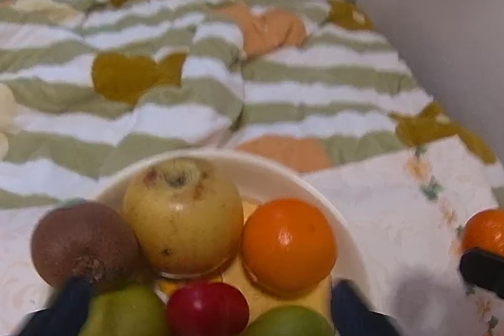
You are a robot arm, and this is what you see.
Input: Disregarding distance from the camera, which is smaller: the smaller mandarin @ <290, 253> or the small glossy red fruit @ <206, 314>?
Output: small glossy red fruit
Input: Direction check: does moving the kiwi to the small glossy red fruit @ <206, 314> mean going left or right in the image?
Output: right
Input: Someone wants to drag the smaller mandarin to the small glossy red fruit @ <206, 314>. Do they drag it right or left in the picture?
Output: left
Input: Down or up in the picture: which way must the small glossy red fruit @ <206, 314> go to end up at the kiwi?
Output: up
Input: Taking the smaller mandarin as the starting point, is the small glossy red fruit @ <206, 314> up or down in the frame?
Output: down
